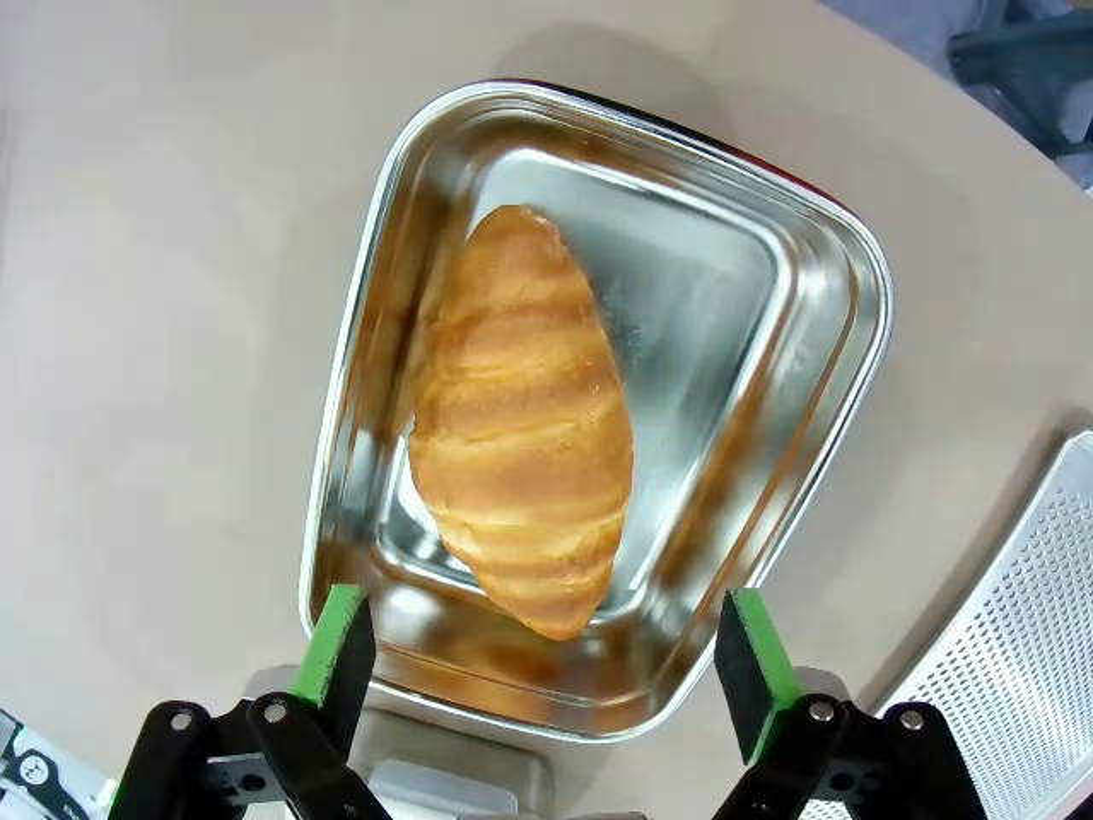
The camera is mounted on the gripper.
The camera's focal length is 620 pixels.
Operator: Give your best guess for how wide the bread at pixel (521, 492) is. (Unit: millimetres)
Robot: 62 mm.
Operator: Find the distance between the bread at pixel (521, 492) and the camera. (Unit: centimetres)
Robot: 16.8 cm.
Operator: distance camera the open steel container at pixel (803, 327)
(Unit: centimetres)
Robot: 17.3 cm.
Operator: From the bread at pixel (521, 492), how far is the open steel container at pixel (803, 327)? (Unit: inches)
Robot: 3.8 in.
